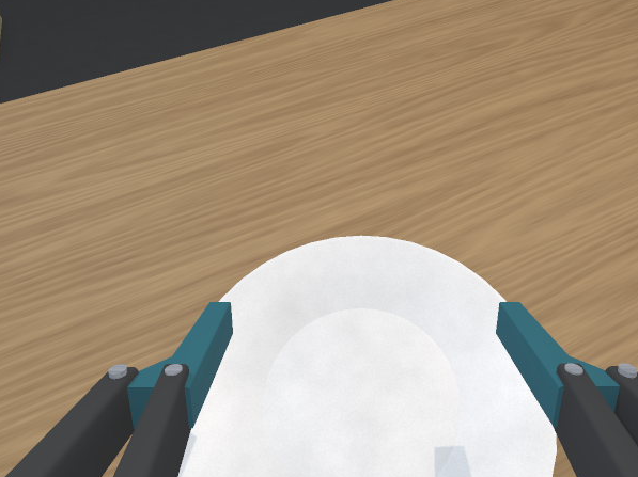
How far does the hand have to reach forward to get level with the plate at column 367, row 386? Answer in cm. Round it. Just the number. 3
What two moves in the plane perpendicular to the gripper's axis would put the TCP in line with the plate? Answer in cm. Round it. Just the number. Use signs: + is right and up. [0, -6]
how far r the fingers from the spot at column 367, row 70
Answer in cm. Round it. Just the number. 30
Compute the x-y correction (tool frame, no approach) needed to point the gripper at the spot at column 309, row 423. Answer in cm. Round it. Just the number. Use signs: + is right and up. [-2, -6]
